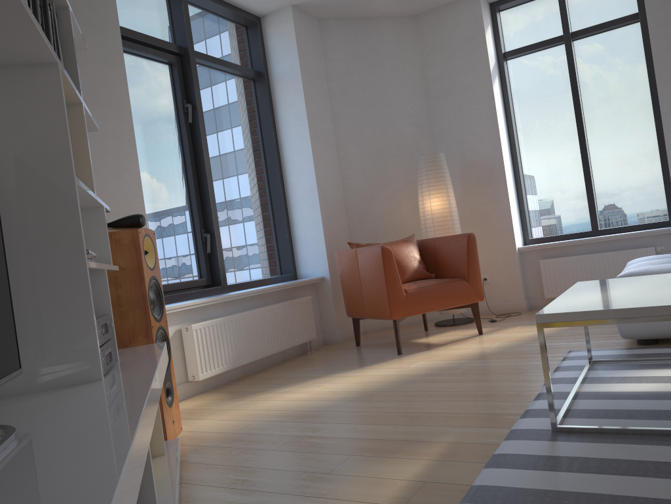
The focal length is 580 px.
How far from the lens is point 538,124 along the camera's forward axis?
18.6 feet

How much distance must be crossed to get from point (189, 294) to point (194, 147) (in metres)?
1.16

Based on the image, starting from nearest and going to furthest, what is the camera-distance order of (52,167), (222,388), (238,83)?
(52,167) < (222,388) < (238,83)

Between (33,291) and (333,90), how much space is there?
14.0 feet

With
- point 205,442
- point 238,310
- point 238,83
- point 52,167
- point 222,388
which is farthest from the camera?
point 238,83

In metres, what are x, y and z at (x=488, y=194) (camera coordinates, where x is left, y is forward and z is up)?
(-1.45, 5.49, 0.54)

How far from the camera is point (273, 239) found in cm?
523

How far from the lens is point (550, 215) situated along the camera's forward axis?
5.67m

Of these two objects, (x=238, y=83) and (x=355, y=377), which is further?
(x=238, y=83)

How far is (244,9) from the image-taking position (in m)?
5.07

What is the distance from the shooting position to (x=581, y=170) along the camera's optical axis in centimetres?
550

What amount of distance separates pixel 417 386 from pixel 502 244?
269cm

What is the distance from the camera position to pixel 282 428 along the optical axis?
107 inches

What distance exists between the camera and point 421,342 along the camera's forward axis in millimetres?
4553

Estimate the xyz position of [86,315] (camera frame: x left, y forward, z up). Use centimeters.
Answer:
(72, 169, -19)

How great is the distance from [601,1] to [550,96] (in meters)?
0.91

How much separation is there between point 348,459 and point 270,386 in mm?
1573

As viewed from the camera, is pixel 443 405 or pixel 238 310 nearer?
pixel 443 405

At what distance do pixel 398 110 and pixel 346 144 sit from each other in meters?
0.63

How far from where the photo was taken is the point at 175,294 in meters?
3.98

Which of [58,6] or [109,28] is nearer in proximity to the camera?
[58,6]

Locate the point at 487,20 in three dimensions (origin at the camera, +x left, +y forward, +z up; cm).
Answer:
(-145, 554, 221)

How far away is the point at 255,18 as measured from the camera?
17.1 ft
